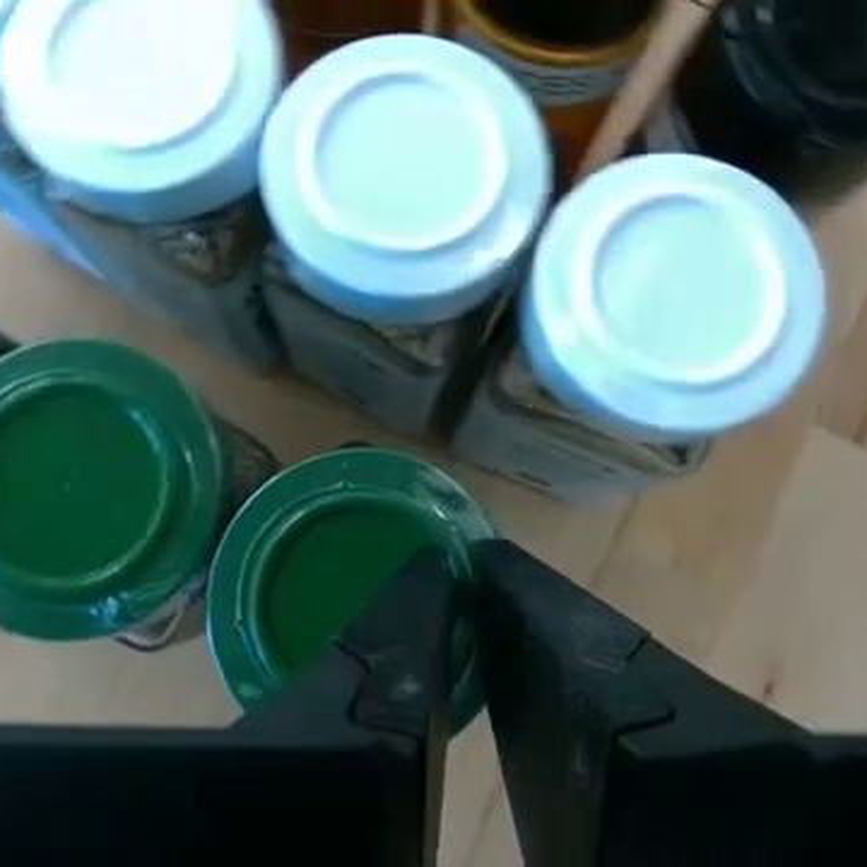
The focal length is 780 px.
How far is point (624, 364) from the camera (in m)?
0.11
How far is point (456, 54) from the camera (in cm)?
12.2
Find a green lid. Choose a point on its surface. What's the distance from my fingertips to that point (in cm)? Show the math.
Where the fingertips would meet: at (456, 576), depth ~ 11.0 cm
Green lid: at (71, 485), depth ~ 11.0 cm
Forward = object depth - fingertip depth = 11.0 - 11.0 = 0.0 cm
Right of the fingertips ~ -5.4 cm
Down from the fingertips ~ -1.3 cm
Distance = sqrt(forward**2 + right**2 + down**2) = sqrt(0.0**2 + (-5.4)**2 + (-1.3)**2) = 5.6 cm
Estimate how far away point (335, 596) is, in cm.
10.7
